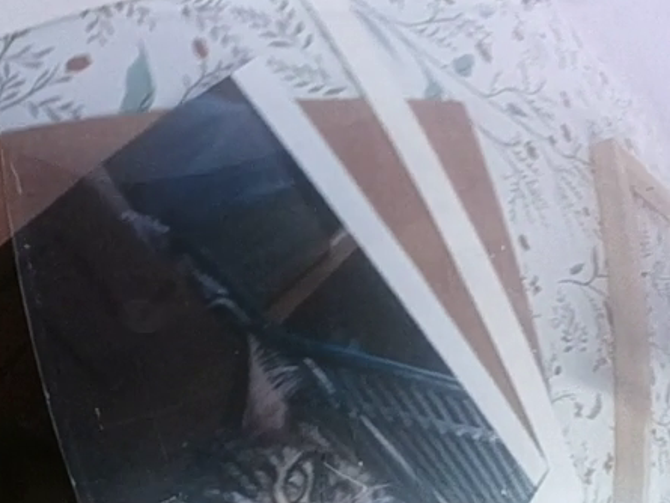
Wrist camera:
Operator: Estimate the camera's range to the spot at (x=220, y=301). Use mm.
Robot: Approx. 169 mm.
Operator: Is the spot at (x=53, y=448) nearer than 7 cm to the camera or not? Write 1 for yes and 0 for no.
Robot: 0
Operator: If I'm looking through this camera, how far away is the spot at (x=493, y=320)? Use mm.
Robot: Approx. 257 mm.
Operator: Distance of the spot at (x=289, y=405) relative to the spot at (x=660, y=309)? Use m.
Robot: Approx. 0.435 m.
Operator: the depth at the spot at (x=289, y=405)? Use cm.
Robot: Approx. 17.5 cm.
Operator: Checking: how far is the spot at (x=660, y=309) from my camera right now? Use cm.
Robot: Approx. 44.3 cm.
